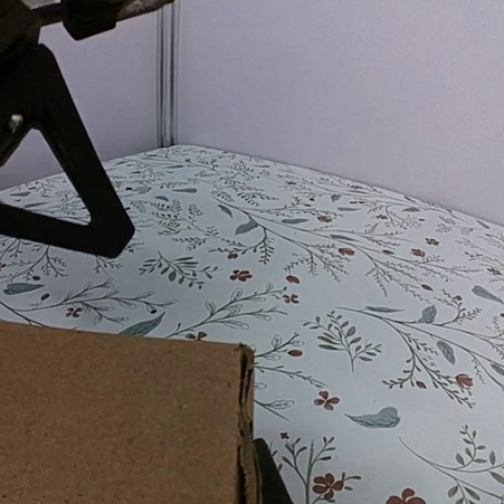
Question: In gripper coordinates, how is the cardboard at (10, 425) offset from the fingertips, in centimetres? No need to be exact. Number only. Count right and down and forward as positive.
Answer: (-4, -4, -2)

